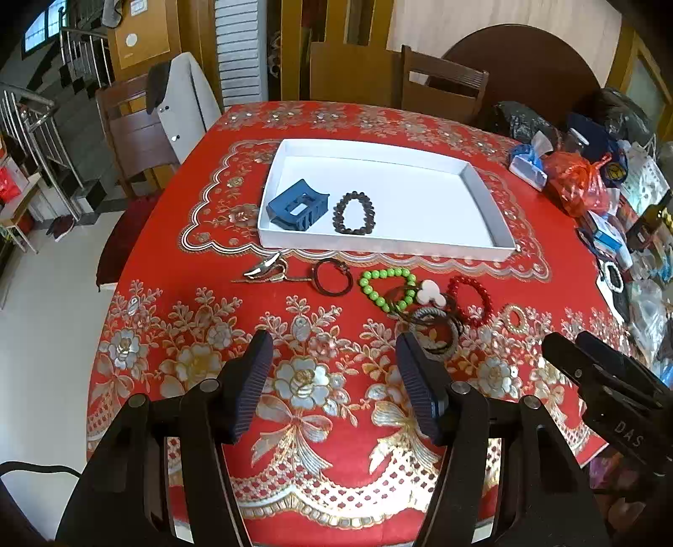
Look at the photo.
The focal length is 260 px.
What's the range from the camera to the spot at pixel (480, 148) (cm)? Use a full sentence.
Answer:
The distance between the lens and the spot at pixel (480, 148) is 52 centimeters.
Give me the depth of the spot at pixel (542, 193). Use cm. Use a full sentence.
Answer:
The estimated depth of the spot at pixel (542, 193) from the camera is 46 centimeters.
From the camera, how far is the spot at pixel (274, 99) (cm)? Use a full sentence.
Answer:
From where the picture was taken, the spot at pixel (274, 99) is about 106 centimeters away.
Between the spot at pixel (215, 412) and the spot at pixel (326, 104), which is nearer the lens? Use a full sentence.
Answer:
Comparing the spot at pixel (326, 104) and the spot at pixel (215, 412), the smaller distance from the camera belongs to the spot at pixel (215, 412).
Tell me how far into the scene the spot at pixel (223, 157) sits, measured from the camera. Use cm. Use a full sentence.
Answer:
The camera sees the spot at pixel (223, 157) at a depth of 40 centimeters.
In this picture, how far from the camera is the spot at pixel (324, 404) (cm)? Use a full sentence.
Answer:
The depth at the spot at pixel (324, 404) is 21 centimeters.
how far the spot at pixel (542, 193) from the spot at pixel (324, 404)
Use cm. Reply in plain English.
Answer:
Straight-line distance, the spot at pixel (542, 193) to the spot at pixel (324, 404): 65 centimeters.
